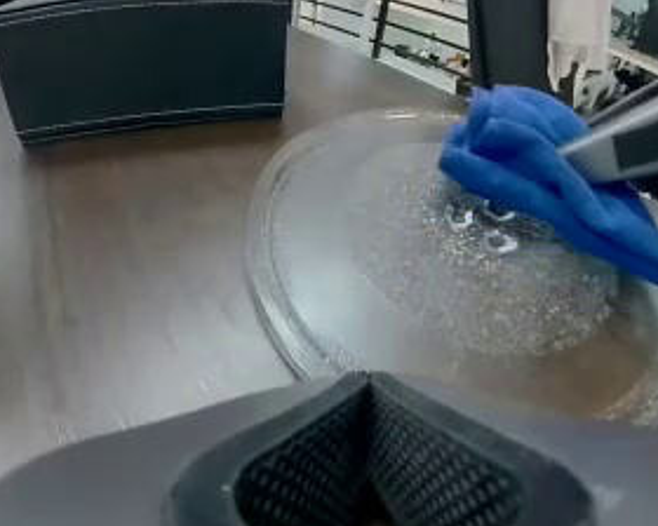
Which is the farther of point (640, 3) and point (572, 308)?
point (640, 3)

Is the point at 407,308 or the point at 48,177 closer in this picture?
the point at 407,308

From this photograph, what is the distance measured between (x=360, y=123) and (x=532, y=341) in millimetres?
193

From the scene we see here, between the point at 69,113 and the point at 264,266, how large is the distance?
0.19 m

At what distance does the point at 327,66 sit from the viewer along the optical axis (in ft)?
1.21

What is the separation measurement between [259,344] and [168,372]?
36 millimetres

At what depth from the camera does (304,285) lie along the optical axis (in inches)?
6.11

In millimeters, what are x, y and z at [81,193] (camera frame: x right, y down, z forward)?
(-147, -36, 187)

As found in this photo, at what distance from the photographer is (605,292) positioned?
0.16 m

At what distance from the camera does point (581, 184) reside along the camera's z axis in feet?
0.50

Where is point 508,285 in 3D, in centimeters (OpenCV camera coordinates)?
(8.7, 1.3, 16.2)

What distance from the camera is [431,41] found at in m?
2.62

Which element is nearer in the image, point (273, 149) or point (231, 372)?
point (231, 372)

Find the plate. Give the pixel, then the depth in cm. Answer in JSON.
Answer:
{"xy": [391, 280], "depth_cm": 16.0}

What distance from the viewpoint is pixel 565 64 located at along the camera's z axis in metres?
0.49

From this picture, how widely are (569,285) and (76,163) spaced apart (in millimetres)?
306

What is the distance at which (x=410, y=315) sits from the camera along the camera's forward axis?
0.484ft

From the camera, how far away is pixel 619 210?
152mm
